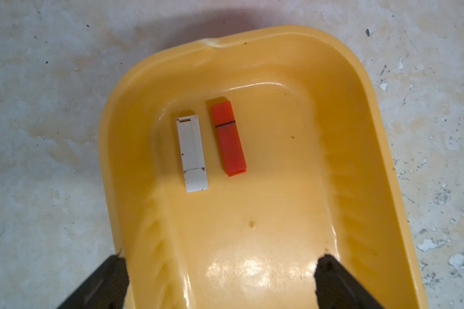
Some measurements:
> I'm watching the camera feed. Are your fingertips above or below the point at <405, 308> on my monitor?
Above
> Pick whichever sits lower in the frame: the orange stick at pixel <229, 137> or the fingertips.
The fingertips
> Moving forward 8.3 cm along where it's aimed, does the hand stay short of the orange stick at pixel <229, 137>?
Yes
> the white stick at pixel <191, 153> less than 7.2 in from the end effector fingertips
Yes
